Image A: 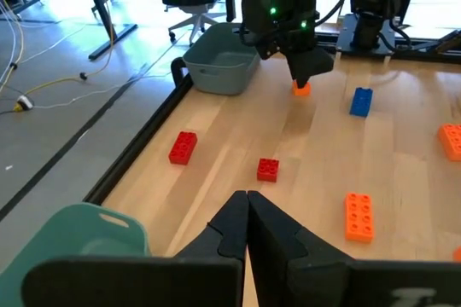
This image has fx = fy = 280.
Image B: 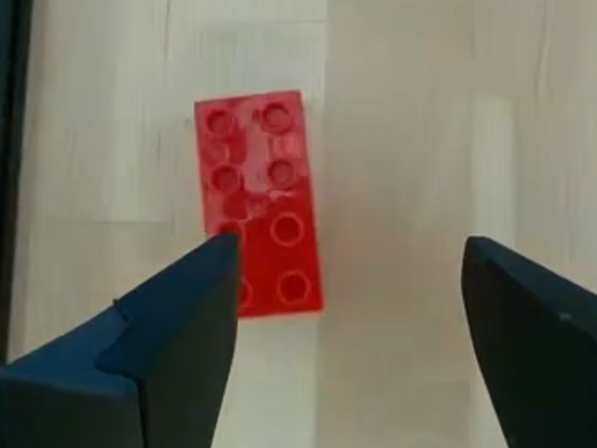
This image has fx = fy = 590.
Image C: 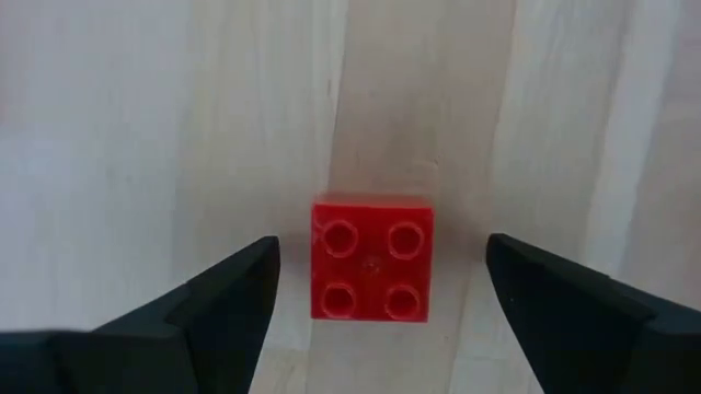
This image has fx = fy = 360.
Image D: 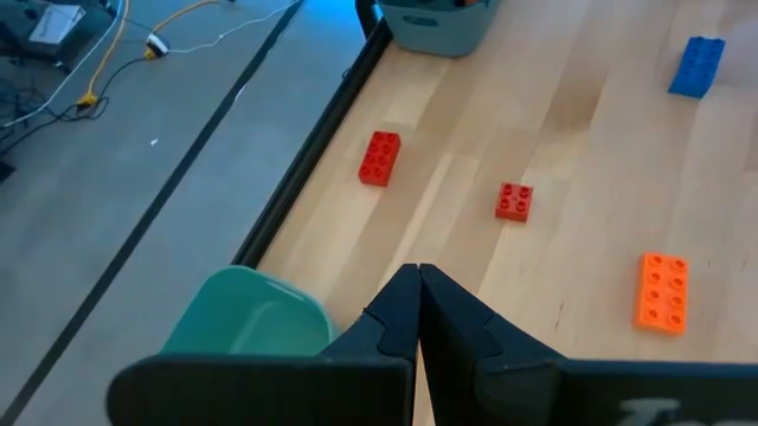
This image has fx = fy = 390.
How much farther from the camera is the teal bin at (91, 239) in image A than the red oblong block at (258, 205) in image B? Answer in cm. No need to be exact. 24 cm
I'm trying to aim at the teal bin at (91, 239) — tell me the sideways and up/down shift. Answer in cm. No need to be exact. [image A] left 20 cm; down 20 cm
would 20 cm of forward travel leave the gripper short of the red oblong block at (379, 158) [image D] yes
